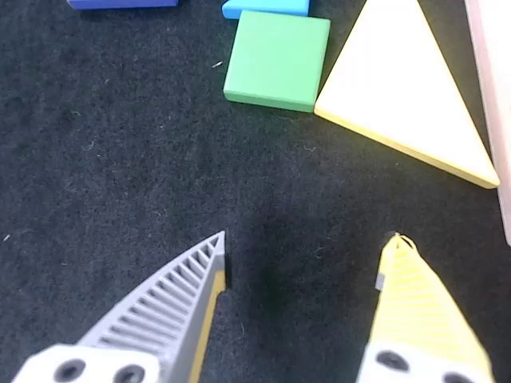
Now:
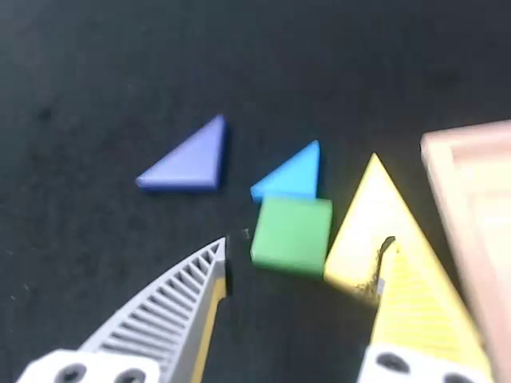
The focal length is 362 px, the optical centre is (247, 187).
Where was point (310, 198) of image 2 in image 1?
[301, 16]
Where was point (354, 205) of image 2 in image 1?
[359, 22]
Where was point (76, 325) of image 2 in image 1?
[21, 183]
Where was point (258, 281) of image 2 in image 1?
[234, 125]
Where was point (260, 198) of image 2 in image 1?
[236, 19]
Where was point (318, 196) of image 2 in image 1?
[311, 15]
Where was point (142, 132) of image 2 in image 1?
out of view
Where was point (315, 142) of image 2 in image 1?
out of view
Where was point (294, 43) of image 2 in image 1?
out of view
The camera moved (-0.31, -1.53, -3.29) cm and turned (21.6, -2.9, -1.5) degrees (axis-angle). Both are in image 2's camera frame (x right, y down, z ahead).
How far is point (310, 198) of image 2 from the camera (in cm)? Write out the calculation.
Same point in image 1: (301, 16)
Lens distortion: small
Without the rotation = (301, 16) rotated by (-21.6, 2.9, 1.5) degrees = (316, 164)
Shift in y = 164 - 198 = -34 px
Pixels from centre = 164 - 187 = -23 px
Depth = (focal length * move down - pixels from centre * move ahead) / shift = (362 * (-1.53) - (-23) * (-3.29)) / (-34) = (-553.86 - 75.67) / (-34) = -629.53 / (-34) = 18.5 cm
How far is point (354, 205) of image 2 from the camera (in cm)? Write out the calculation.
Same point in image 1: (359, 22)
Lens distortion: small
Without the rotation = (359, 22) rotated by (-21.6, 2.9, 1.5) degrees = (371, 170)
Shift in y = 170 - 205 = -35 px
Pixels from centre = 170 - 187 = -17 px
Depth = (focal length * move down - pixels from centre * move ahead) / shift = (362 * (-1.53) - (-17) * (-3.29)) / (-35) = (-553.86 - 55.93) / (-35) = -609.79 / (-35) = 17.4 cm
